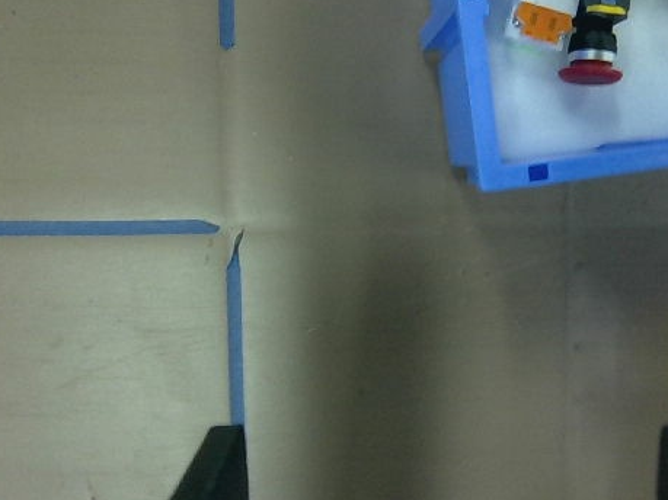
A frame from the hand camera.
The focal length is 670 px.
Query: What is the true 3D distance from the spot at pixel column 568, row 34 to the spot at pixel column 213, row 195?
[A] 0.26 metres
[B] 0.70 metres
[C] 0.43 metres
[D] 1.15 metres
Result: [A] 0.26 metres
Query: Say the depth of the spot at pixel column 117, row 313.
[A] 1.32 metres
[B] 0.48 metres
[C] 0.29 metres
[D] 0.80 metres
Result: [B] 0.48 metres
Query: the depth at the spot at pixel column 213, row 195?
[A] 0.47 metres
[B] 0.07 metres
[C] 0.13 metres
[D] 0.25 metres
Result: [A] 0.47 metres
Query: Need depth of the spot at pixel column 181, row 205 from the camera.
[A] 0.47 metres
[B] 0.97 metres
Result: [A] 0.47 metres
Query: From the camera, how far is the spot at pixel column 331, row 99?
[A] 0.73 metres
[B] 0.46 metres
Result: [B] 0.46 metres
